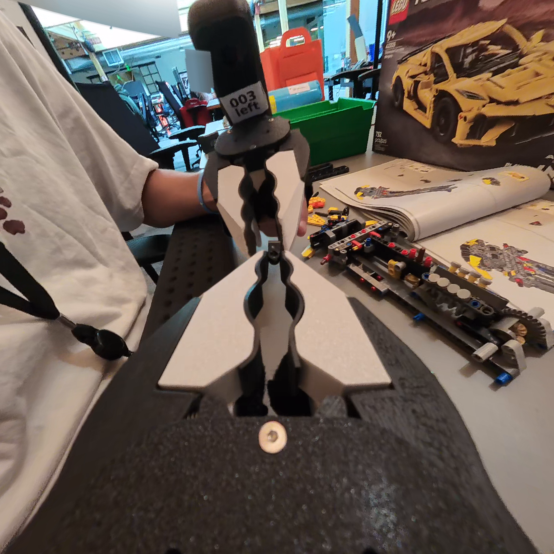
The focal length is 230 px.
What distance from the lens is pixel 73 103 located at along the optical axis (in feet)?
0.927

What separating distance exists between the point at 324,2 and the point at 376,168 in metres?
6.906

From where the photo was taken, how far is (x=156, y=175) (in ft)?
1.253

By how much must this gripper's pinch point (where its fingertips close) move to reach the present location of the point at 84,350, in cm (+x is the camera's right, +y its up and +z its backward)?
(-18.0, -8.4, -6.6)

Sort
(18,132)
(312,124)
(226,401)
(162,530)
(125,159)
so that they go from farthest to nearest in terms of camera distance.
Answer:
(312,124)
(125,159)
(18,132)
(226,401)
(162,530)

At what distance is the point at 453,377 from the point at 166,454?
0.199 metres

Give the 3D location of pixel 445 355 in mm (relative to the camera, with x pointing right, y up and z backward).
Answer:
(134, -62, -184)

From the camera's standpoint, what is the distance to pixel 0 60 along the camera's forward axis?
21.5cm

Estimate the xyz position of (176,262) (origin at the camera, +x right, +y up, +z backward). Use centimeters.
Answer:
(-13.8, 2.0, -32.0)

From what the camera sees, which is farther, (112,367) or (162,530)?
(112,367)

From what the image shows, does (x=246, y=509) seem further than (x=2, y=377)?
No

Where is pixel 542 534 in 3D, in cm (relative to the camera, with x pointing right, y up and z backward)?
(12.8, -12.5, -11.2)

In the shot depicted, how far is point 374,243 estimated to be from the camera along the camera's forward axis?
26.0 cm

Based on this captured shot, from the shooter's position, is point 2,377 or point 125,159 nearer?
point 2,377

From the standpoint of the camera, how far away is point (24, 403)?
0.545ft

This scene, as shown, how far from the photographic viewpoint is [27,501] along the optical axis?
0.514 ft

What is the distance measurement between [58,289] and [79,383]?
91 millimetres

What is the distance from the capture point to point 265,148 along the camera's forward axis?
0.667 ft

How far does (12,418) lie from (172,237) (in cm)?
27.5

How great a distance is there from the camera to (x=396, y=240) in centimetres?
29.2

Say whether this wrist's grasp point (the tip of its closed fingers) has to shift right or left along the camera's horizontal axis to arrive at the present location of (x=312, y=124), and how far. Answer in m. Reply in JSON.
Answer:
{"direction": "right", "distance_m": 0.079}

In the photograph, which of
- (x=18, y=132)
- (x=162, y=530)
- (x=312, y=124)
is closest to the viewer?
(x=162, y=530)

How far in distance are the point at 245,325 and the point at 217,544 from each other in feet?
0.171

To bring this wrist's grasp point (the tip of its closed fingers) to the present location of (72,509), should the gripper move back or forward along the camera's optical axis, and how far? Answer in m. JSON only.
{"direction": "back", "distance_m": 0.112}

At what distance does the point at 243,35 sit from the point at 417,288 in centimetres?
24.2

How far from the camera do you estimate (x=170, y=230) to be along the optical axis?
1.812 ft

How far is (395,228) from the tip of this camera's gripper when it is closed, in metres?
0.199
